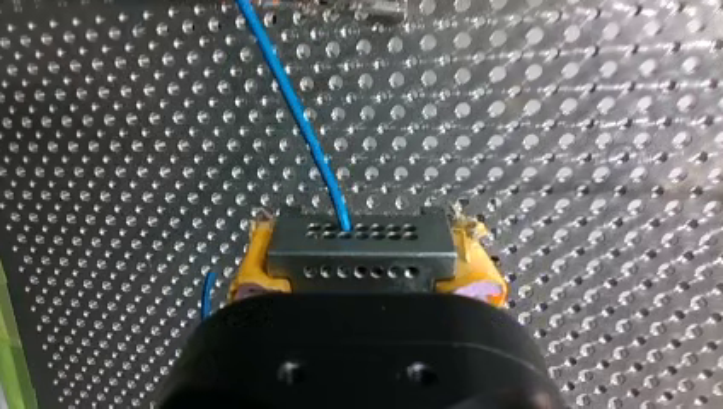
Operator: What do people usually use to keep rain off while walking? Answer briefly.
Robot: An umbrella or a raincoat
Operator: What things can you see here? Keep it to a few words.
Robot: Blue wire, dark block with holes, black gripper part, yellow-orange pieces, metal surface
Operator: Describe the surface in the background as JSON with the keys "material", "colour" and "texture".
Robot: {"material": "metal-looking", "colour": "silver-grey", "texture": "covered in rows of small round dots"}
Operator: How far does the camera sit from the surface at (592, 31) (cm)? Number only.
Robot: 28.6
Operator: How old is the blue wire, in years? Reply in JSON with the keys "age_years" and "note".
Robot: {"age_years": null, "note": "The wire's age can't be told from a photo."}
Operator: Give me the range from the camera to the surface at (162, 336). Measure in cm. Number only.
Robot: 43.8
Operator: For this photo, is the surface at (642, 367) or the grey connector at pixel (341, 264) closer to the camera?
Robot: grey connector at pixel (341, 264)
